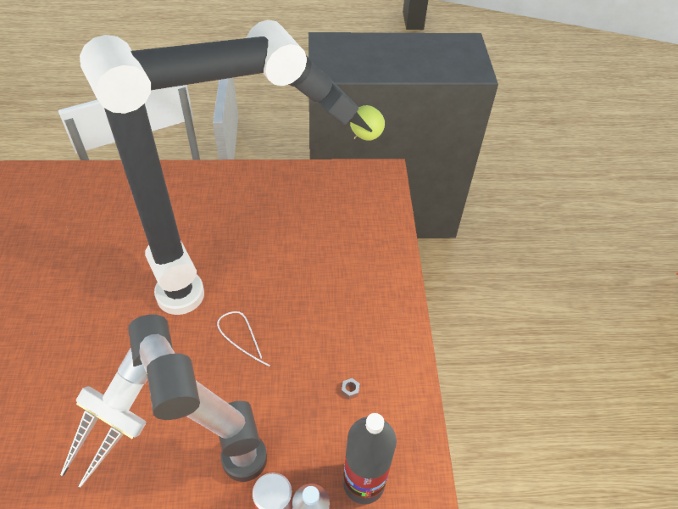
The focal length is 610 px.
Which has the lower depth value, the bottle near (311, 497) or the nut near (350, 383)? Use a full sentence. Of the bottle near (311, 497) and the nut near (350, 383), nearest the camera position is the bottle.
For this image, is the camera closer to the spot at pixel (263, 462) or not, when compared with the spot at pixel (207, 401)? Nope.
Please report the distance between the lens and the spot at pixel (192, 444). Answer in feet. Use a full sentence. The camera is separated from the spot at pixel (192, 444) by 4.3 feet.
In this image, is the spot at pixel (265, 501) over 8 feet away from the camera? Nope.
